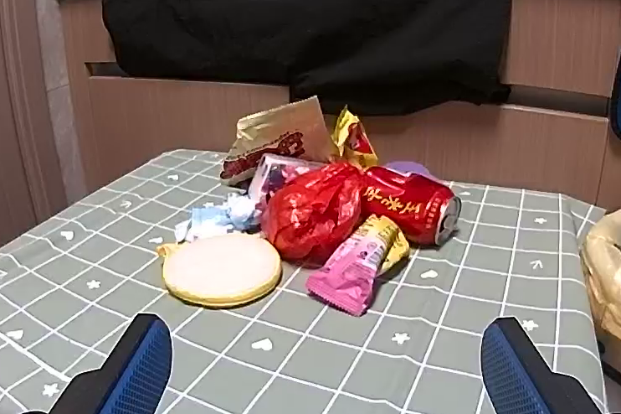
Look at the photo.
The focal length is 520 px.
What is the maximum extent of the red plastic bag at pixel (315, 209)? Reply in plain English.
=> 110 mm or so.
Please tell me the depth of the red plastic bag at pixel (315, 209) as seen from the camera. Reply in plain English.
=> Around 459 mm.
